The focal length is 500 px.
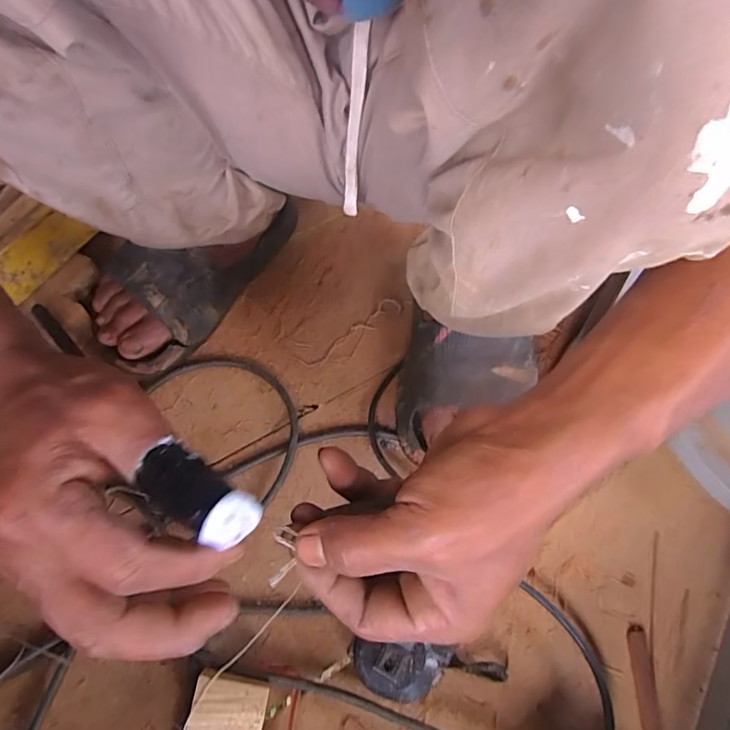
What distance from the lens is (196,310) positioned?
1.582 feet

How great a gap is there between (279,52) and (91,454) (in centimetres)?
23.2

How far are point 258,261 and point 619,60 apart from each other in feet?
1.487

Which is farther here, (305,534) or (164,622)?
(305,534)

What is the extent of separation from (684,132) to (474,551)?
5.82 inches

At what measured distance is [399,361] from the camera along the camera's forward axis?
50.6 centimetres

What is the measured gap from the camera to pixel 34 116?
244mm

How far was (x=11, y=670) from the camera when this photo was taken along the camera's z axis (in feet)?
1.140

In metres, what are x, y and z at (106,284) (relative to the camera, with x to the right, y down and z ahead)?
(-0.250, -0.077, 0.483)

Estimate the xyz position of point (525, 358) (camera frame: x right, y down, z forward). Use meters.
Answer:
(0.143, -0.005, 0.457)

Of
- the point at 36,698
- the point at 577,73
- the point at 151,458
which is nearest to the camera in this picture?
the point at 577,73

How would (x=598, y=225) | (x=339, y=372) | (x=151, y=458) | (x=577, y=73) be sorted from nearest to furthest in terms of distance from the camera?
(x=577, y=73) → (x=598, y=225) → (x=151, y=458) → (x=339, y=372)

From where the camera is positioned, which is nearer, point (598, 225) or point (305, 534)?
point (598, 225)

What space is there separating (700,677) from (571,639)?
97 mm

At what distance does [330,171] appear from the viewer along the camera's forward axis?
0.393 m

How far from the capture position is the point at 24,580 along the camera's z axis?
0.180 meters

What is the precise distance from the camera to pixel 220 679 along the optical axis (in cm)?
33.4

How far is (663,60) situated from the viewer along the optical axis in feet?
0.369

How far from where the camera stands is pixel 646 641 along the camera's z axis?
15.33 inches

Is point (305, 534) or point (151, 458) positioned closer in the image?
point (151, 458)

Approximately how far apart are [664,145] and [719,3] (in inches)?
1.13

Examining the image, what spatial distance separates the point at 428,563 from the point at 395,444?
264 mm

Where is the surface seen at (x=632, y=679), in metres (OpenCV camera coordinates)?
(0.202, 0.238, 0.379)
